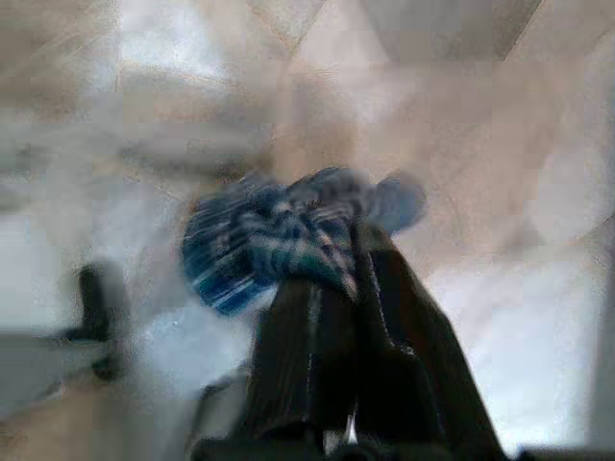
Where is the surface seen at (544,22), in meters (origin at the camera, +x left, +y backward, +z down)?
(-0.390, -0.642, -0.336)

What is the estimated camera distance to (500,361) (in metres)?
0.714

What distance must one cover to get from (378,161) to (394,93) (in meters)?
0.116

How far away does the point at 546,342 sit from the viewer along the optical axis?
70.9 centimetres

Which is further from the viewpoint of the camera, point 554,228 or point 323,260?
point 554,228

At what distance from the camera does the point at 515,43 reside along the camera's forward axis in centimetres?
63.8

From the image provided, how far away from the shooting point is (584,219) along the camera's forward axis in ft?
2.117

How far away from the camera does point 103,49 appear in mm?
641

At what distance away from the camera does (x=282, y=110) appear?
637mm

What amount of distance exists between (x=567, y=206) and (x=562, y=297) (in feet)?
0.557

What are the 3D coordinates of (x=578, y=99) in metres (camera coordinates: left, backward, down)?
(-0.450, -0.644, -0.210)

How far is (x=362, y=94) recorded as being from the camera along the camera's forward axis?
2.102 ft

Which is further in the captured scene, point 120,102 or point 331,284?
point 120,102

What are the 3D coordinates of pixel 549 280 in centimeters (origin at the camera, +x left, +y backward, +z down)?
(-42.8, -68.8, 9.7)

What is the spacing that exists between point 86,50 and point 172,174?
9.90 inches

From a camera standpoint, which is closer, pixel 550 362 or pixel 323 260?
pixel 323 260

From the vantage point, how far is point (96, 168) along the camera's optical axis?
24.96 inches

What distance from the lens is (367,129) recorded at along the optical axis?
25.42 inches

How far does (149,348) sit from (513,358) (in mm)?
649

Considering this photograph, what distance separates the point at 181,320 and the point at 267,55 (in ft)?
1.514

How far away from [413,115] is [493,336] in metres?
0.421
